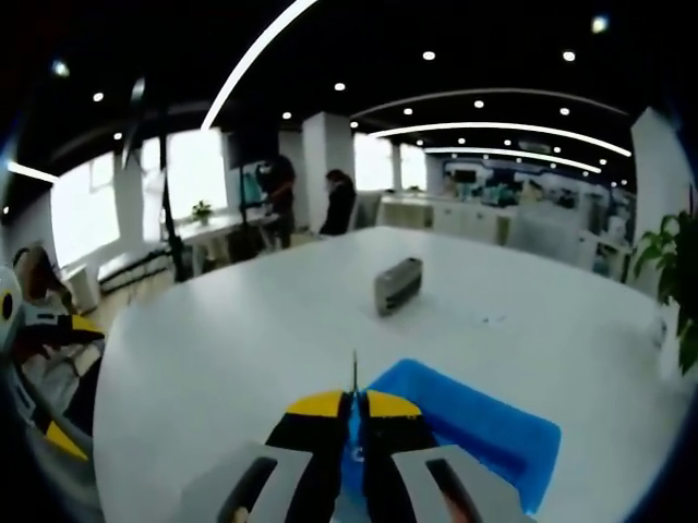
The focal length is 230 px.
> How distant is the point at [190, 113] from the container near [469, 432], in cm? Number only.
470
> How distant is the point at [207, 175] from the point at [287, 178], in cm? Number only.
234
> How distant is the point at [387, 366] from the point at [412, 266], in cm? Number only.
19
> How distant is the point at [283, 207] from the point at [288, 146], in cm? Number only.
266
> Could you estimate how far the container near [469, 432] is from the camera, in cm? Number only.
16
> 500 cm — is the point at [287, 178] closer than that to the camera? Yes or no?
Yes.
